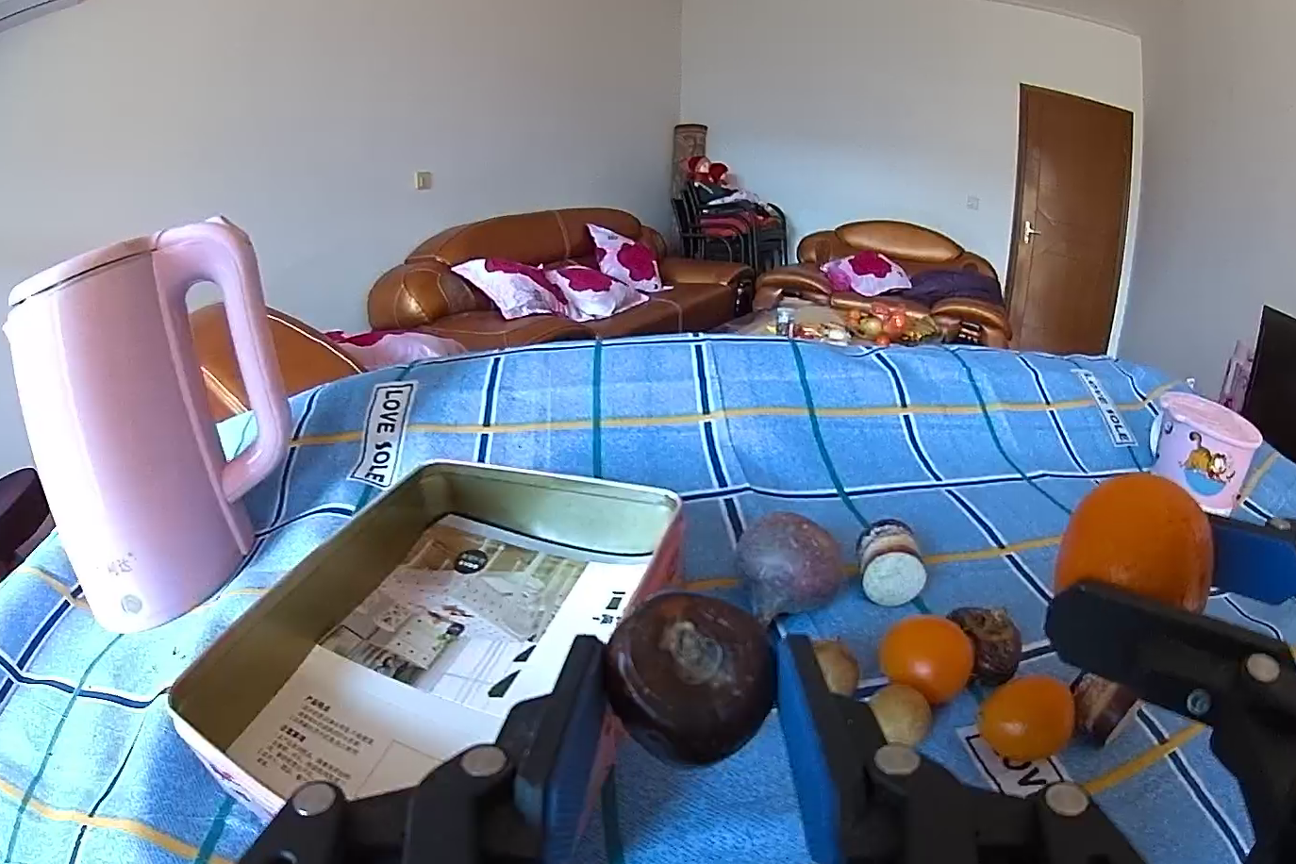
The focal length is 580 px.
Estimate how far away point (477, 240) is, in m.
2.323
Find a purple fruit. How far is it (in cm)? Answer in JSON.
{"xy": [788, 564], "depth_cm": 24.1}
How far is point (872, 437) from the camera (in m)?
0.405
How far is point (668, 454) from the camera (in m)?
0.382
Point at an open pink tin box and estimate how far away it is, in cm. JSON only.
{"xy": [556, 495], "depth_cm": 28.3}
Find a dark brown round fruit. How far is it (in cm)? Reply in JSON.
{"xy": [690, 677], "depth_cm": 10.8}
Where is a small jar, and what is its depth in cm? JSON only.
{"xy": [891, 564], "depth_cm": 25.8}
